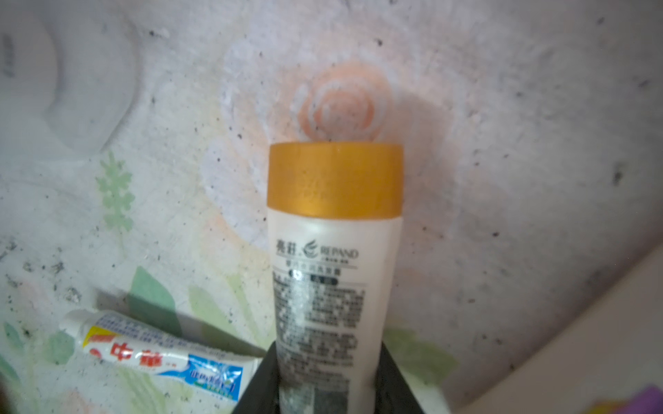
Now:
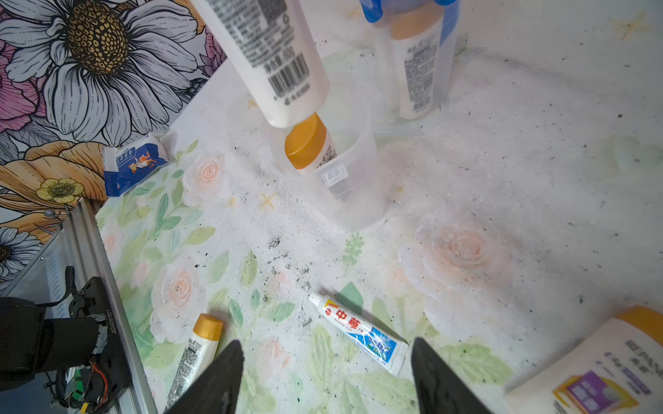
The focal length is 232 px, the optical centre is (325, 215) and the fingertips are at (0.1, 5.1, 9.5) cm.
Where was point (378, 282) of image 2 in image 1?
[186, 253]
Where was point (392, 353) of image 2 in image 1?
[239, 385]
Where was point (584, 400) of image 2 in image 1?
out of view
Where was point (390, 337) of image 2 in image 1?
[228, 360]
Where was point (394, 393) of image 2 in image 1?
out of view
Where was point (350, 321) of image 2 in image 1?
[143, 358]
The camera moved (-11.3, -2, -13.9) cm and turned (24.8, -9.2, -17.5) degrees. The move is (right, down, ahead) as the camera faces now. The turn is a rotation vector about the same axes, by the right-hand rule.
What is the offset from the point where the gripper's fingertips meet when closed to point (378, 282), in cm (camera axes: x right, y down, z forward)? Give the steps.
Same point in image 1: (186, 253)
Lens distortion: small
Corrected for the turn = (186, 253) rotated by (-24.8, 9.2, 17.5) degrees = (197, 317)
Disparity in x = 197 - 378 = -181 px
Pixels from centre = 197 - 325 = -128 px
Depth = (focal length * move right - pixels from centre * move ahead) / disparity = (232 * (-11.3) - (-128) * (-13.9)) / (-181) = (-2621.6 - 1779.2) / (-181) = -4400.8 / (-181) = 24.3 cm
Right of the camera: about 5.6 cm
Down from the camera: about 6.4 cm
From the fingertips = (right, down, depth) - fingertips = (5.6, 6.4, 24.3) - (0.1, 5.1, 9.5) = (5.5, 1.3, 14.8) cm
Between the fingers? no
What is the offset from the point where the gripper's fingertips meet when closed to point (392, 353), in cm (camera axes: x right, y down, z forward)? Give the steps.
Same point in image 1: (239, 385)
Lens distortion: small
Corrected for the turn = (239, 385) rotated by (-24.8, 9.2, 17.5) degrees = (158, 541)
Disparity in x = 158 - 392 = -234 px
Pixels from centre = 158 - 325 = -167 px
Depth = (focal length * move right - pixels from centre * move ahead) / disparity = (232 * (-11.3) - (-167) * (-13.9)) / (-234) = (-2621.6 - 2321.3) / (-234) = -4942.9 / (-234) = 21.1 cm
Right of the camera: about 6.1 cm
Down from the camera: about 11.6 cm
From the fingertips = (right, down, depth) - fingertips = (6.1, 11.6, 21.1) - (0.1, 5.1, 9.5) = (6.0, 6.5, 11.6) cm
Between the fingers? no
